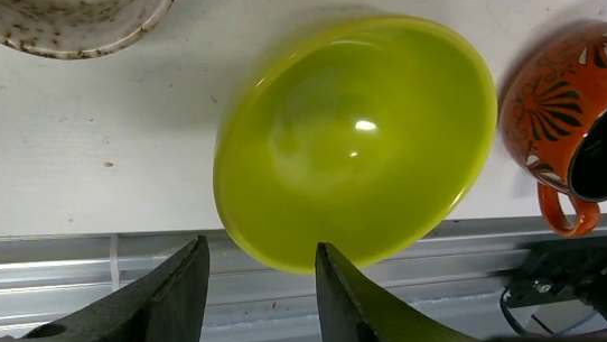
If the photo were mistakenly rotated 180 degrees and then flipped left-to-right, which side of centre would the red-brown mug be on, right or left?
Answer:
right
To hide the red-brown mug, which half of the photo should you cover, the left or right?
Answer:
right
